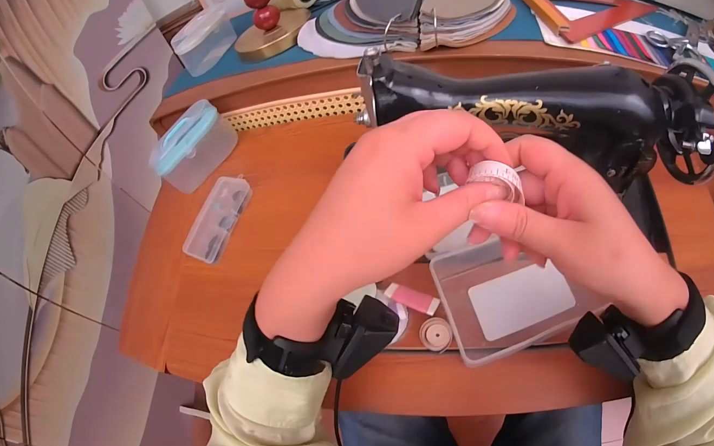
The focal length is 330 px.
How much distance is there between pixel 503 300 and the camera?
31.1cm

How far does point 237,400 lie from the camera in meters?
0.208

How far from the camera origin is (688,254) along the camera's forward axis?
254 millimetres

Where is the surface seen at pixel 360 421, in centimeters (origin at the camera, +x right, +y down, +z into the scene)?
(-0.6, 29.8, 43.8)

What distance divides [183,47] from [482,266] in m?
0.634

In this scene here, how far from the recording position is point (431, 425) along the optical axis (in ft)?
1.512

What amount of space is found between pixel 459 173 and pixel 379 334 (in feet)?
0.373

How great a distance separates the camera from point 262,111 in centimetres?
53.6

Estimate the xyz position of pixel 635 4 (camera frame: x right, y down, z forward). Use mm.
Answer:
(526, -472, 381)

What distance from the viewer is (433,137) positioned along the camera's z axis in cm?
15.7

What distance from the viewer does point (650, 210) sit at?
31.3cm

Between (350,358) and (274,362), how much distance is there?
2.24 inches

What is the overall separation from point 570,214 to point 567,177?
20 mm

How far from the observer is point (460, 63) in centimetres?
38.7

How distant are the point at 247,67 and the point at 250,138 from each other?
12.8 centimetres

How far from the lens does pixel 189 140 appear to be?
0.478 m

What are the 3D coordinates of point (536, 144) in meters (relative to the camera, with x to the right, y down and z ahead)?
(0.103, -0.048, 0.170)

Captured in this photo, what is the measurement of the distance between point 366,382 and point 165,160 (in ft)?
1.495
